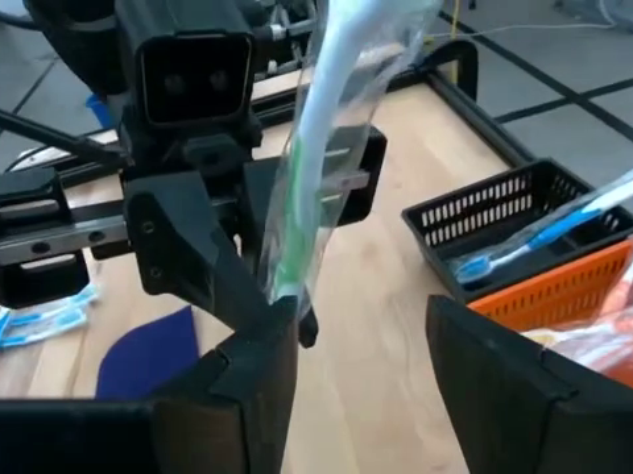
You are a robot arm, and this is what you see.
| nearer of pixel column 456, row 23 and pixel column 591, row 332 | pixel column 591, row 332 |
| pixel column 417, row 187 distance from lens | 49 centimetres |
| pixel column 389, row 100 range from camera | 65 centimetres |
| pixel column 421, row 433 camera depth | 30 centimetres |
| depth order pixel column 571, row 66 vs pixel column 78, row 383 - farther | pixel column 571, row 66 |
